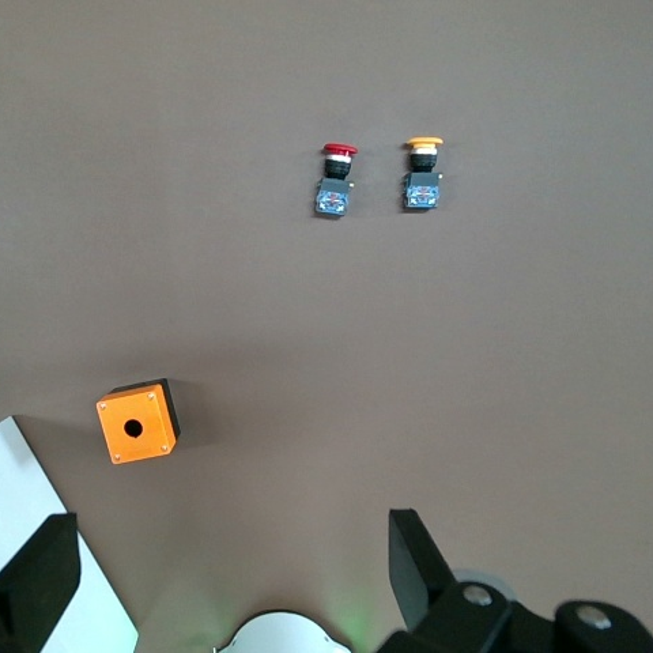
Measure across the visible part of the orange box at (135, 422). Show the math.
Actual size: about 8.4 cm
Edge pixels: (103, 431), (174, 413)
Size in pixels = sqrt((174 - 103)^2 + (431 - 413)^2) = 73 px
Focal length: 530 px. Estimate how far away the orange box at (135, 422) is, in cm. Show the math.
Distance from the camera = focal length * actual size / size in pixels = 530 * 8.4 / 73 = 61.0 cm
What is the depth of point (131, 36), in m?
0.597
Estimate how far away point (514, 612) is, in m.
0.101
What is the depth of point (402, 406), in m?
0.657
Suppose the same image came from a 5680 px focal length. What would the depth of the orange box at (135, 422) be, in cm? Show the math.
Distance from the camera = focal length * actual size / size in pixels = 5680 * 8.4 / 73 = 653.6 cm
